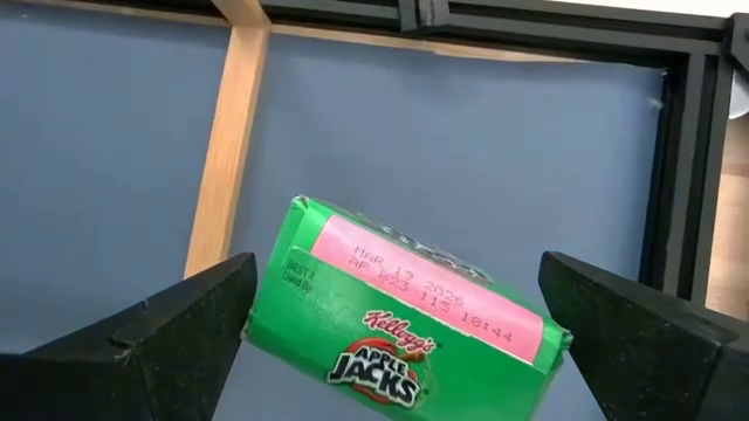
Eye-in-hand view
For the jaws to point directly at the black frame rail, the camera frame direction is up.
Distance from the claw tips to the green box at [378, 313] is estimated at 3 cm.
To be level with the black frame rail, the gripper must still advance 11 cm.
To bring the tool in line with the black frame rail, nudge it right.
